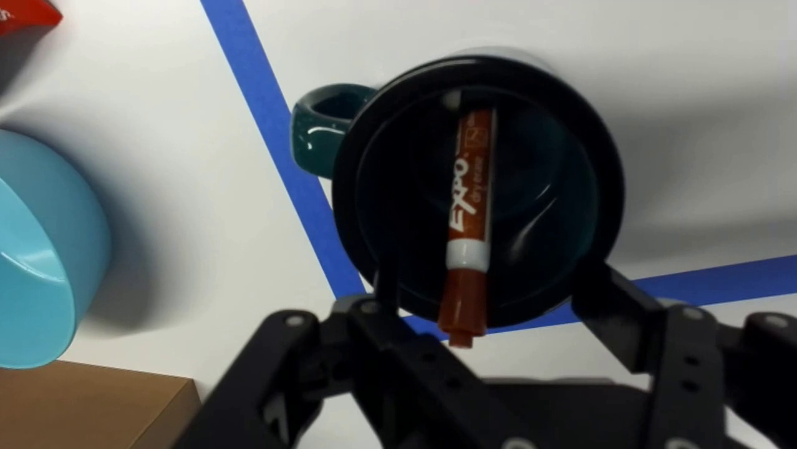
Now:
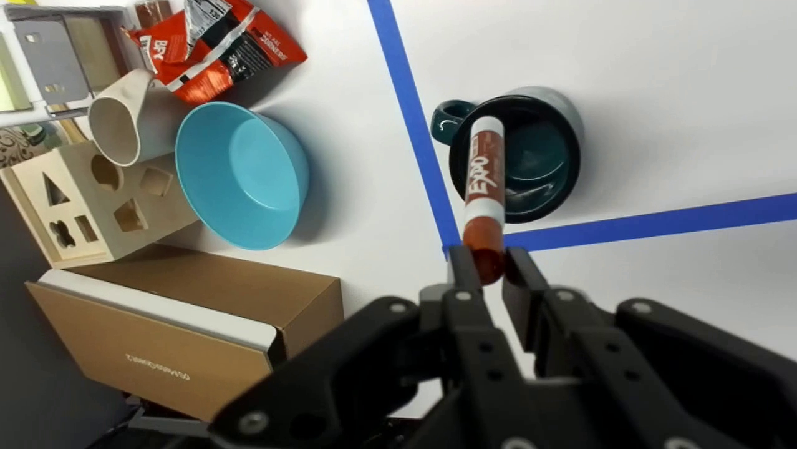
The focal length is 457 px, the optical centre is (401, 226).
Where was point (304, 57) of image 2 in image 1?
[56, 17]
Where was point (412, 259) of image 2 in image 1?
hidden
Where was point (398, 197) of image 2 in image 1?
[266, 255]
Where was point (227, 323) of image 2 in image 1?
out of view
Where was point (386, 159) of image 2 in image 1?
[238, 196]
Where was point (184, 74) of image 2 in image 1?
out of view
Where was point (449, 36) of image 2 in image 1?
out of view
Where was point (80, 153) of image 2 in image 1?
out of view
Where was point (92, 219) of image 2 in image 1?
out of view
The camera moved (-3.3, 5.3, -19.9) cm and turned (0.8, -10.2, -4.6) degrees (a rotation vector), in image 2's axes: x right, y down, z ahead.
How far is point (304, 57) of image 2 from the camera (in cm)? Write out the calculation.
Same point in image 1: (56, 17)
Lens distortion: small
With the camera's turn undone = (56, 17) rotated by (-0.8, 10.2, 4.6) degrees = (186, 25)
Parallax in x = 186 − 304 = -118 px
Pixels from centre = 186 − 401 = -215 px
Depth = (focal length × move right − pixels from centre × move ahead) ÷ parallax = (457 × (-3.3) − (-215) × (-19.9)) ÷ (-118) = (-1508.1 − 4278.5) ÷ (-118) = -5786.6 ÷ (-118) = 49.0 cm
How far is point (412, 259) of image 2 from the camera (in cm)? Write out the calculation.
Same point in image 1: hidden, so can't triangulate
Depth ≈ 55.1 cm
